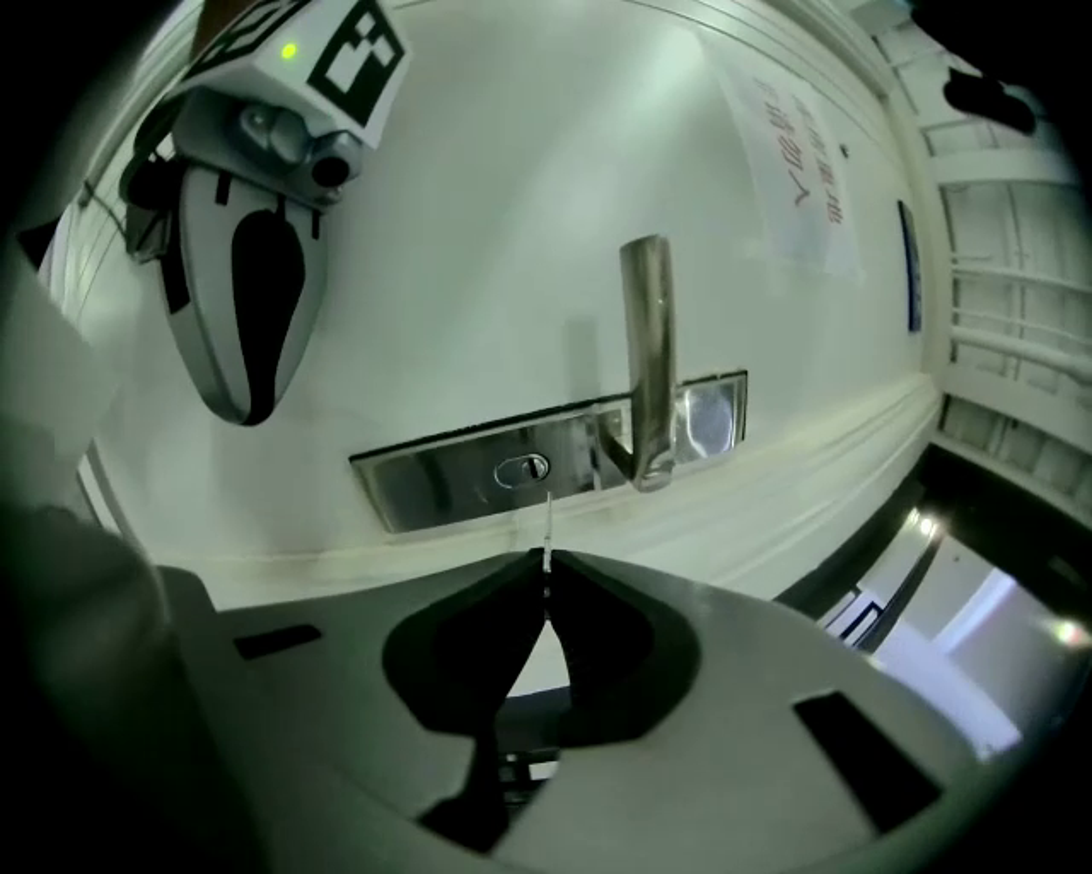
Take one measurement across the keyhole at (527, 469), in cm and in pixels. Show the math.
Real span ≈ 4.0 cm
Edges: (496, 478), (548, 463)
Span in pixels = √((548 - 496)² + (478 - 463)²) = 54 px
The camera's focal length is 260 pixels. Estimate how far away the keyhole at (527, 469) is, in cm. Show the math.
Distance = focal length · real span / span in pixels = 260 · 4.0 / 54 = 19.3 cm
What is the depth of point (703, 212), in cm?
14.5
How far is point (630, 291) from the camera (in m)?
0.110
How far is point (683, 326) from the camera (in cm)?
17.6
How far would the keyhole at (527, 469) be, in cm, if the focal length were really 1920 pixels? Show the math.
Distance = focal length · real span / span in pixels = 1920 · 4.0 / 54 = 142.2 cm
